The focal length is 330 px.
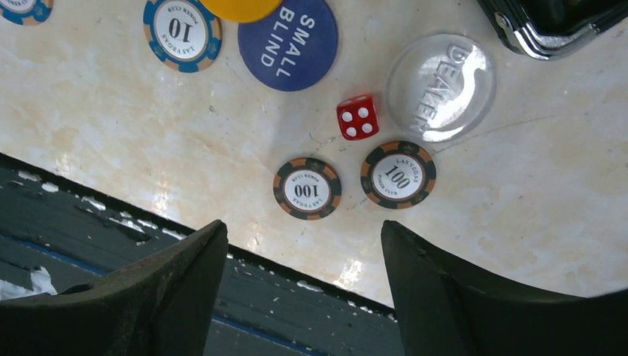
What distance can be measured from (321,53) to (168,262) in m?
0.112

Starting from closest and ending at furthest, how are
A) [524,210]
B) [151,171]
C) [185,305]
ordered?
[185,305], [524,210], [151,171]

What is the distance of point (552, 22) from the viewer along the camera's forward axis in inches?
4.18

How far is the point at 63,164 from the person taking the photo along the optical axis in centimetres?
21.0

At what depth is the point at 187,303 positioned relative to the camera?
10.0 centimetres

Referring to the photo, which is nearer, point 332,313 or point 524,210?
point 524,210

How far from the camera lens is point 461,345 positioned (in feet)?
0.236

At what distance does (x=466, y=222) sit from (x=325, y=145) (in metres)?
0.092

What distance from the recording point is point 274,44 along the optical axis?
0.154 m

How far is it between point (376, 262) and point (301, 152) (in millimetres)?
86

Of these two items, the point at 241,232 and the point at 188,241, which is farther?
the point at 241,232

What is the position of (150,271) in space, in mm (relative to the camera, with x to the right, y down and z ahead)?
(-44, 25, 86)

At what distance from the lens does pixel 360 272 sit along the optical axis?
212mm

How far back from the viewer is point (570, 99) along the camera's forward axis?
0.148 meters

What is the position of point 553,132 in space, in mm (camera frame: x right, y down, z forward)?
(116, -22, 155)

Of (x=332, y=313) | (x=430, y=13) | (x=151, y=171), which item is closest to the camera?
(x=430, y=13)

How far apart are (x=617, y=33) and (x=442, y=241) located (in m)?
0.124

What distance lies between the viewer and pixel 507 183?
0.170 meters

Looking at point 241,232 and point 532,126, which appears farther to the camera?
point 241,232

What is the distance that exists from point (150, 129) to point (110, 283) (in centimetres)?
13.2

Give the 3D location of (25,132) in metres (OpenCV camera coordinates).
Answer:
(-0.182, -0.029, 0.204)

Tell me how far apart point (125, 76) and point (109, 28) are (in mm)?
24

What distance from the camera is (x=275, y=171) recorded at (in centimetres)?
18.9
